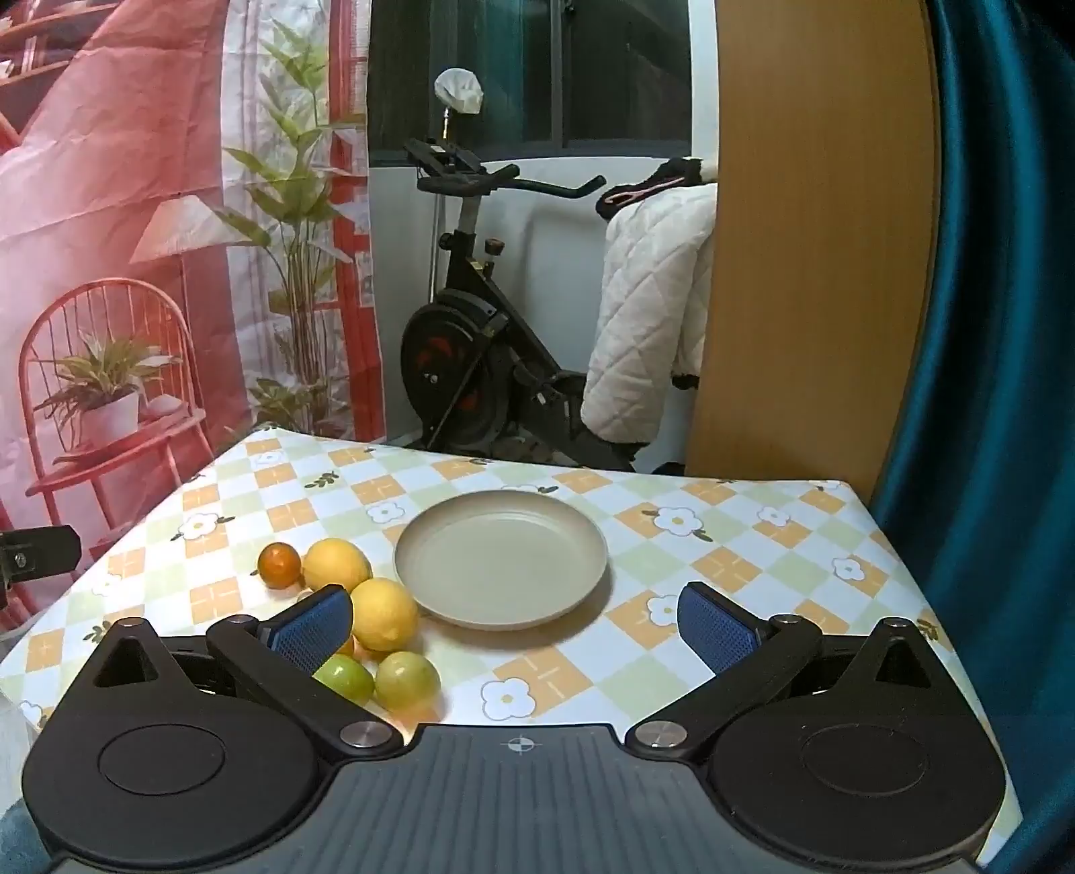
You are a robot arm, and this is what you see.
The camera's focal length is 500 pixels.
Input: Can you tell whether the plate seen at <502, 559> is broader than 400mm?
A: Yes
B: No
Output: B: No
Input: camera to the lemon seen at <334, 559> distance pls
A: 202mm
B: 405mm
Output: B: 405mm
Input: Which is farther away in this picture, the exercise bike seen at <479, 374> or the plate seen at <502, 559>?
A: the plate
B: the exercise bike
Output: B: the exercise bike
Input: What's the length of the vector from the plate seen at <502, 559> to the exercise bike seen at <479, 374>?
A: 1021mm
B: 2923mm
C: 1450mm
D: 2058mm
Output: A: 1021mm
